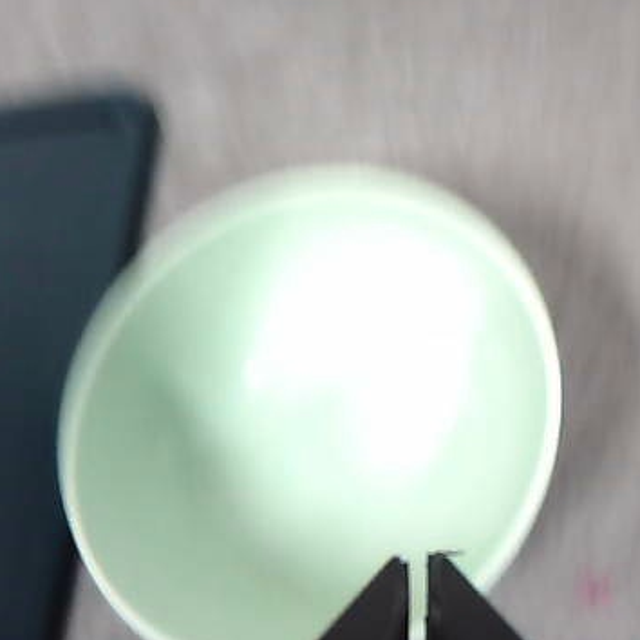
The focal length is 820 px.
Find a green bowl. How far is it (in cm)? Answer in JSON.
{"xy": [313, 387], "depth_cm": 27.7}
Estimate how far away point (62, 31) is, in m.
0.372
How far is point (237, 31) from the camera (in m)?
0.343
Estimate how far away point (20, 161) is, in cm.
34.4
